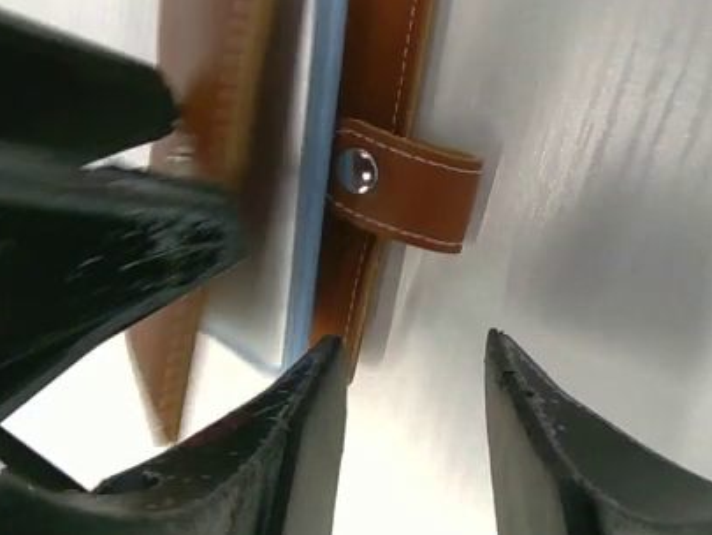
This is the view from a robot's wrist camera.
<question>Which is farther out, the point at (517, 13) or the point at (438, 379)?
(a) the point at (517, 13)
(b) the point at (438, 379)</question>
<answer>(b)</answer>
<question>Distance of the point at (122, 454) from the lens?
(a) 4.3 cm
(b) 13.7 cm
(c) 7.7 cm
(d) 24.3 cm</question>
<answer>(d)</answer>
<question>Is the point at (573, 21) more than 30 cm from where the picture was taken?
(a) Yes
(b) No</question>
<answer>(b)</answer>
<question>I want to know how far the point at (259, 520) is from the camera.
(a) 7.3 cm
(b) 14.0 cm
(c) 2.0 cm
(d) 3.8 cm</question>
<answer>(a)</answer>
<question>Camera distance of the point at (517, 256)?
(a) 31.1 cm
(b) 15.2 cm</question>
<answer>(b)</answer>
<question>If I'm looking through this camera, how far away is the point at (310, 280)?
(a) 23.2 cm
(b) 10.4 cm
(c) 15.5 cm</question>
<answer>(c)</answer>
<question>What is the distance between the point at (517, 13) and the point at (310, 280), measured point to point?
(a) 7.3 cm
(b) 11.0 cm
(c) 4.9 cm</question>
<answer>(a)</answer>
